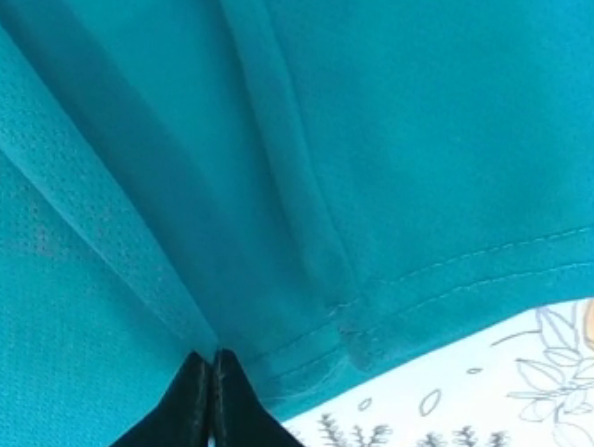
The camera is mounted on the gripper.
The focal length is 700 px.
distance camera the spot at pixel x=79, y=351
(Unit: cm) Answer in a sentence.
The depth is 14.8 cm.
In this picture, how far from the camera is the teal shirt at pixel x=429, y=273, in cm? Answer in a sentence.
The teal shirt at pixel x=429, y=273 sits about 15.4 cm away.
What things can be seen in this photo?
There is a teal garment with stitched hems, a white surface with plant drawings, and a dark gripper tip.
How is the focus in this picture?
Slightly soft, but details are visible.
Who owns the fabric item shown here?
The photo can't tell me that.
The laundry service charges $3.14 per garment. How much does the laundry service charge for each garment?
The laundry service charges $3.14 per garment.
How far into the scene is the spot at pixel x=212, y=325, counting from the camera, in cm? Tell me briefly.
About 15.2 cm.
